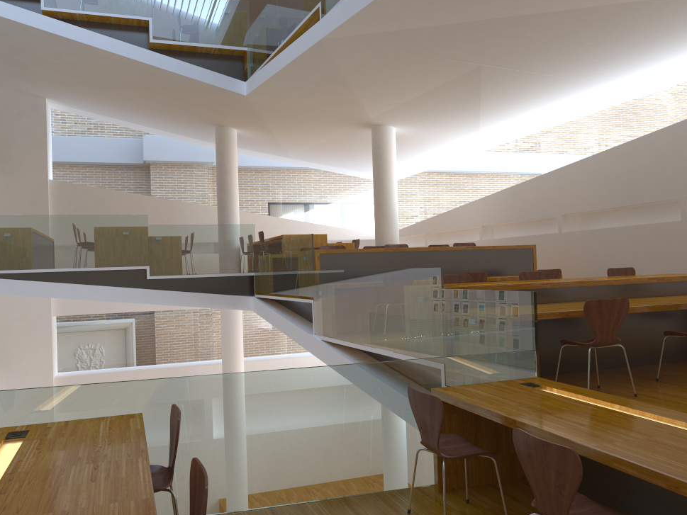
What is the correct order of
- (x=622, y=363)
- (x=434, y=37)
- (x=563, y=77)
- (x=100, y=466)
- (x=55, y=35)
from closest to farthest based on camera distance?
1. (x=100, y=466)
2. (x=622, y=363)
3. (x=434, y=37)
4. (x=563, y=77)
5. (x=55, y=35)

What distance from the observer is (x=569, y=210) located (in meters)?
9.12

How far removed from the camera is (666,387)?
4641 millimetres

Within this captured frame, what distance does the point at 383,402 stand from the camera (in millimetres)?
3733

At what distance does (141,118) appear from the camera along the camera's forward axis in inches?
521

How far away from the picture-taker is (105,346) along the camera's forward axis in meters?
13.6

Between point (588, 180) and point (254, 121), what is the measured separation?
6.04 m

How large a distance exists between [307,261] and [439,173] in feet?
20.1

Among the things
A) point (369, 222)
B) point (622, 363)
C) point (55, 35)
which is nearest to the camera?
point (622, 363)

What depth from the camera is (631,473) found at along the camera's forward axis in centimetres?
226

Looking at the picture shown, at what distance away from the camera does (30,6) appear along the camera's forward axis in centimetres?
925

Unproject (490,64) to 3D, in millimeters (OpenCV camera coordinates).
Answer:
(1793, -2345, 7629)

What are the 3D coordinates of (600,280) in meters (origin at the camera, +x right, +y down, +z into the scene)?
(2.27, 0.21, 5.53)

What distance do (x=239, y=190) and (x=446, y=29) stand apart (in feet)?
28.8

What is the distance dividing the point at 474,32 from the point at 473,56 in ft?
2.32

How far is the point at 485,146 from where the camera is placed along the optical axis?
11.4 m

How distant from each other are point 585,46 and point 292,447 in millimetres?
5639

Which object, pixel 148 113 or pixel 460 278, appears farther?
pixel 148 113

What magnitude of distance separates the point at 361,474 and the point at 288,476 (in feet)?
1.42

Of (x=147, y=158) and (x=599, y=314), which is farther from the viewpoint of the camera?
(x=147, y=158)

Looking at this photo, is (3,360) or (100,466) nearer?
(100,466)

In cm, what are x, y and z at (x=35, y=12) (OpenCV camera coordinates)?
(-453, -360, 926)

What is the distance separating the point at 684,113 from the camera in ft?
24.1
